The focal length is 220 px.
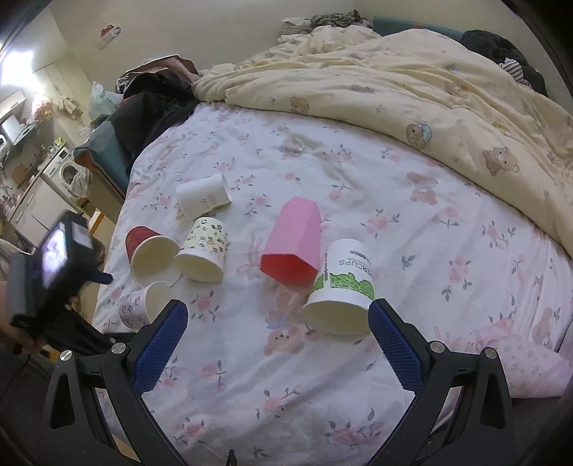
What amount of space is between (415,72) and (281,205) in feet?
1.73

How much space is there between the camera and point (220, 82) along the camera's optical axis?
0.67 meters

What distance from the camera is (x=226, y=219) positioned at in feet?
1.18

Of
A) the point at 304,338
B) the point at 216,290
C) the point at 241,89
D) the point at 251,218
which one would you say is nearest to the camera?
the point at 304,338

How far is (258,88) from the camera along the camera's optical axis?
0.52 meters

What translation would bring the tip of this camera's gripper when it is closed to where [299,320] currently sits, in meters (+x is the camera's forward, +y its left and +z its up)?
(0.105, -0.023, -0.055)

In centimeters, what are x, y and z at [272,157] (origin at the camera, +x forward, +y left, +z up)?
(42.6, 1.0, 16.5)

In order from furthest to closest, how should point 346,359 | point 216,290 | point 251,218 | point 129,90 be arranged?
point 129,90 → point 251,218 → point 216,290 → point 346,359

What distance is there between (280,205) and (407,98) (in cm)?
33.9

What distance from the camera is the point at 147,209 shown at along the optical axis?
0.44 m

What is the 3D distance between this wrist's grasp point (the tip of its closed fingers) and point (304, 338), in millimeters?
117

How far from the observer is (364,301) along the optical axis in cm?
16.9

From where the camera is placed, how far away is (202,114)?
70.9cm

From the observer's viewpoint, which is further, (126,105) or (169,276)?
(126,105)

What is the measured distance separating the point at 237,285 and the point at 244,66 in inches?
46.06

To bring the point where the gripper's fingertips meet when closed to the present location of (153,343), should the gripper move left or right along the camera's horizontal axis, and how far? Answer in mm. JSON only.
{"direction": "left", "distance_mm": 52}

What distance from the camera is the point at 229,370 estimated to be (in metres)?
0.22

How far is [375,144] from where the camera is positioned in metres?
0.35

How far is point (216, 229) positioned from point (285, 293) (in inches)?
4.89

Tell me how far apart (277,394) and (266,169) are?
366 millimetres

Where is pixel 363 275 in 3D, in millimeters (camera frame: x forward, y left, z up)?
(190, -79, -34)

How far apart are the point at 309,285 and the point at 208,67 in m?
1.50

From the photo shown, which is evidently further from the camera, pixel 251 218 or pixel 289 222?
pixel 251 218

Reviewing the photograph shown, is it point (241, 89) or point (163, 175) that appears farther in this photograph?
point (241, 89)

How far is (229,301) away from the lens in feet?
0.91

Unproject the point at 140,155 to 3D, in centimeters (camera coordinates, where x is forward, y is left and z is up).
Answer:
(59.7, 46.1, 28.0)

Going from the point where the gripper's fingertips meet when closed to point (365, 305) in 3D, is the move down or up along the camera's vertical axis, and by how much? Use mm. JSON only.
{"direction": "down", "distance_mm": 19}
